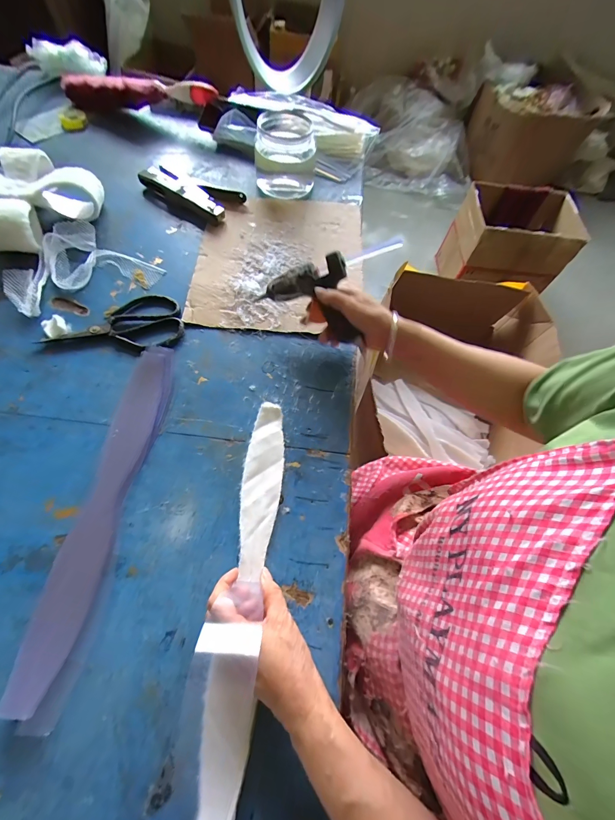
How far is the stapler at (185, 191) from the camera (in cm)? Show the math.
Endpoints: (142, 170), (242, 203)
True size ≈ 20.1 cm
Size in pixels = √((242 - 142)² + (203 - 170)²) = 105 px
Focal length ≈ 330 px
Depth = focal length · true size / size in pixels = 330 · 20.1 / 105 = 63.2 cm
